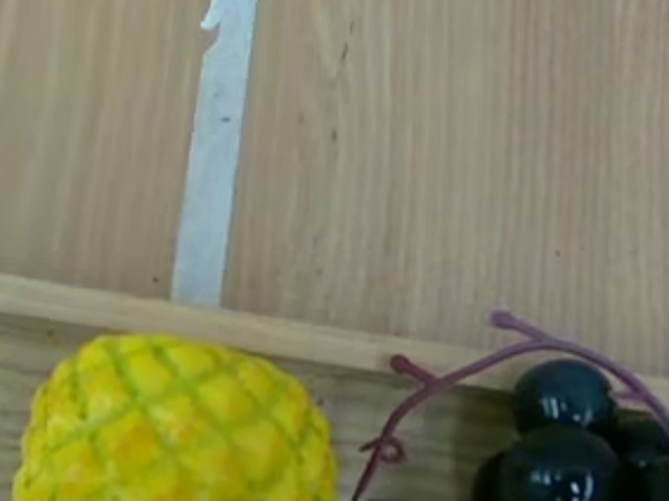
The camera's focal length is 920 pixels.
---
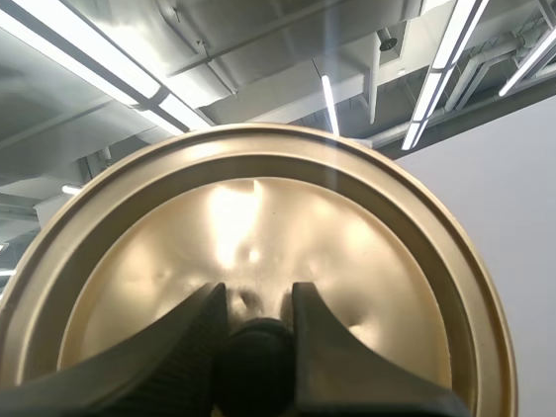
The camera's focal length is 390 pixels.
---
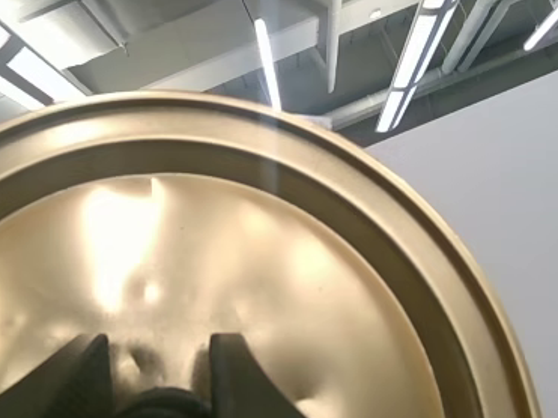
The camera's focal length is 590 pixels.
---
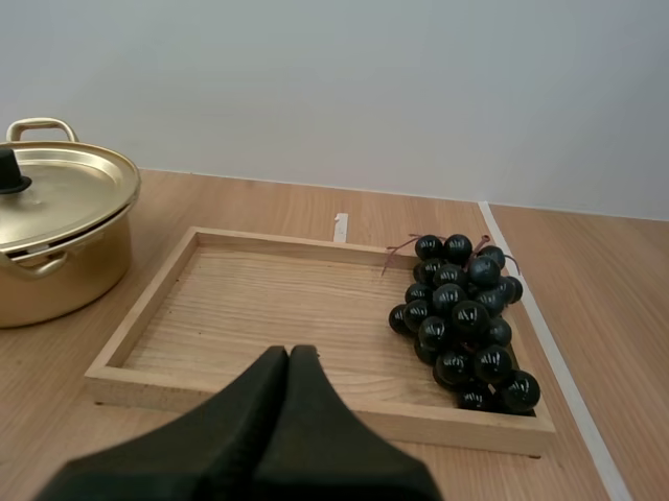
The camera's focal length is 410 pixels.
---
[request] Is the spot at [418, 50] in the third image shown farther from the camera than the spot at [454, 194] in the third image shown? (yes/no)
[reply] yes
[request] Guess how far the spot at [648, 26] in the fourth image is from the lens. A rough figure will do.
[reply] About 37 centimetres.
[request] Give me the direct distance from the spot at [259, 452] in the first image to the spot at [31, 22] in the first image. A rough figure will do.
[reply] 14 centimetres
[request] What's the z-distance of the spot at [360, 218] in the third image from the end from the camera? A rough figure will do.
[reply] Its depth is about 15 centimetres.
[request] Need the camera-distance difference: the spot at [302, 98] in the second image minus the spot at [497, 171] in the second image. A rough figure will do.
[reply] 242 centimetres behind.
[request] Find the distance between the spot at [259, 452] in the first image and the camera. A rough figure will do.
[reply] It's about 15 centimetres away.
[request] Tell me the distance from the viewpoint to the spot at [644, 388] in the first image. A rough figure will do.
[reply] It's about 19 centimetres away.
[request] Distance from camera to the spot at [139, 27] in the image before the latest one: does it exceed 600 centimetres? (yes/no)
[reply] no
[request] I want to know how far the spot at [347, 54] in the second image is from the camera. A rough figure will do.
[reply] That's 277 centimetres.
